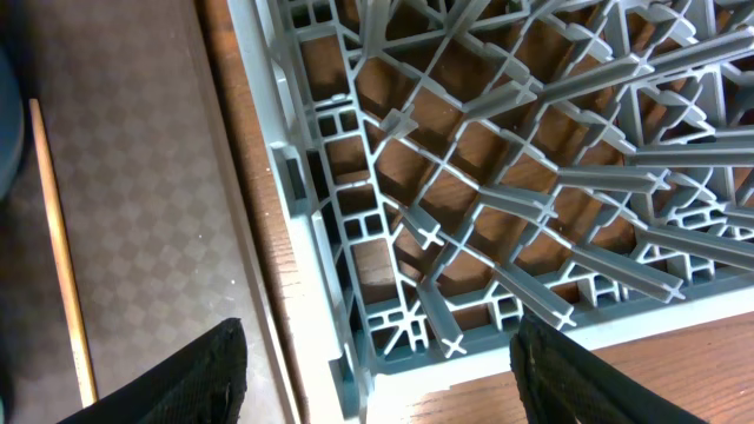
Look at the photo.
How far are you from the stick near (83,360)? Measure from the fingertips.
A. 273 mm
B. 141 mm
C. 73 mm
A
